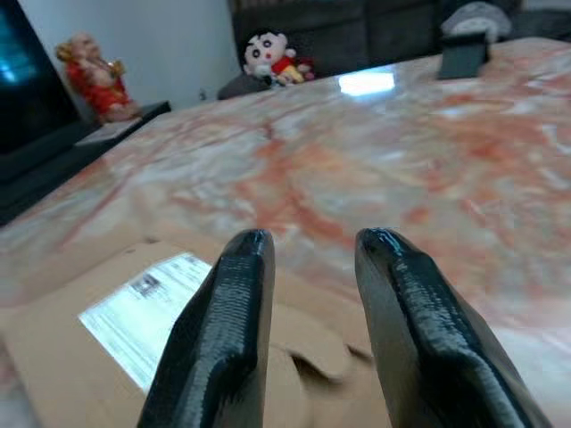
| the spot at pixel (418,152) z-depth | 380 mm. |
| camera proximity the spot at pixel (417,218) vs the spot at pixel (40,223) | The spot at pixel (417,218). |
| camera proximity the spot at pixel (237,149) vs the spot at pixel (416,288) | The spot at pixel (416,288). |
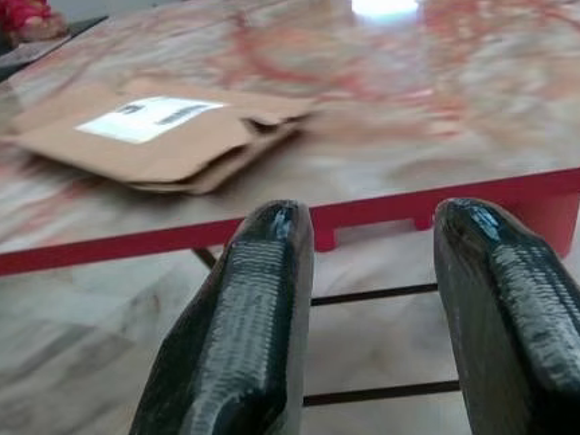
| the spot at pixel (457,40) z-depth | 488 mm. |
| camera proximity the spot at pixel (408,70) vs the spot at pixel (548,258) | The spot at pixel (548,258). |
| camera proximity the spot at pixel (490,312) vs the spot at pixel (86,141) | The spot at pixel (490,312). |
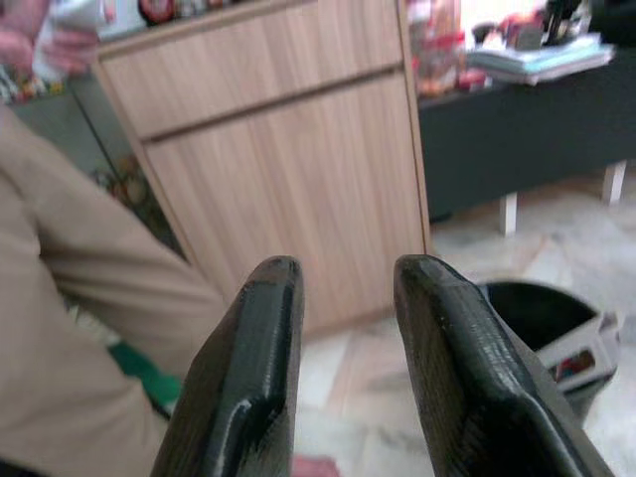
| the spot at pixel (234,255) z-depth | 907 mm. |
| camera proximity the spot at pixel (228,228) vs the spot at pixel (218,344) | The spot at pixel (218,344). |
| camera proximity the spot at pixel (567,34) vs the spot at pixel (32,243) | The spot at pixel (32,243). |
